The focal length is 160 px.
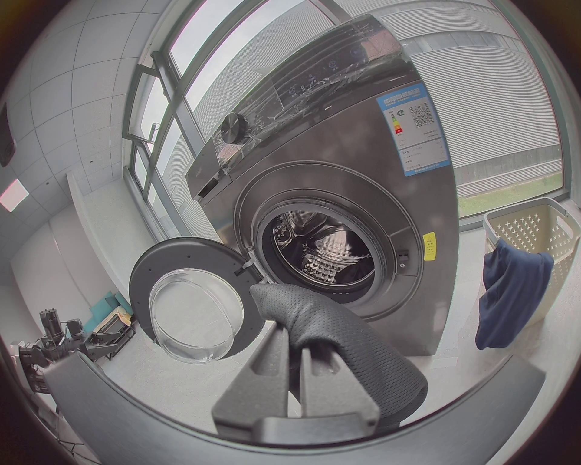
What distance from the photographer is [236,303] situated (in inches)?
16.99

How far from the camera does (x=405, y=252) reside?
9.15 inches

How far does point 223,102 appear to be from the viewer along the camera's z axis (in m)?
0.991

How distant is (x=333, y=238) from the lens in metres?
0.634

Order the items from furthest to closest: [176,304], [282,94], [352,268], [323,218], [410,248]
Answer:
[323,218]
[352,268]
[176,304]
[410,248]
[282,94]

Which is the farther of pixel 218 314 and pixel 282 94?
pixel 218 314

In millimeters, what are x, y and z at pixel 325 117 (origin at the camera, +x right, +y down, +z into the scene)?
(48, -158, 184)

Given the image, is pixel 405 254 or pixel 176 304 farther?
pixel 176 304

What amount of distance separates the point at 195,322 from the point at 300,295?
1.589 ft

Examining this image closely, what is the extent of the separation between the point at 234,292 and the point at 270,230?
0.212 metres

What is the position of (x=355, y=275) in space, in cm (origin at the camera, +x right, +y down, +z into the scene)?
(20.6, 13.9, 47.2)

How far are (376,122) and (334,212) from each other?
0.150 m

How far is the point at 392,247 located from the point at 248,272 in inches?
14.42

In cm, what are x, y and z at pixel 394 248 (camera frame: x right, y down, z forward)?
(18.0, 2.9, 24.1)

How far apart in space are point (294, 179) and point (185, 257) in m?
0.348

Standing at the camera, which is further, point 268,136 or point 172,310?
point 172,310

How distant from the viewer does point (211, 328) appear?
1.285 feet

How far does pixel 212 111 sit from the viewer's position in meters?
1.075

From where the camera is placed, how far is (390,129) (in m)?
0.156

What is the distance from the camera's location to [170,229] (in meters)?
2.741

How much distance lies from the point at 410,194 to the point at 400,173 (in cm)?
3.2

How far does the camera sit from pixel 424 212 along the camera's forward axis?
0.600 feet

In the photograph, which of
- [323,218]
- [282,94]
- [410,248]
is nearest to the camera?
[282,94]
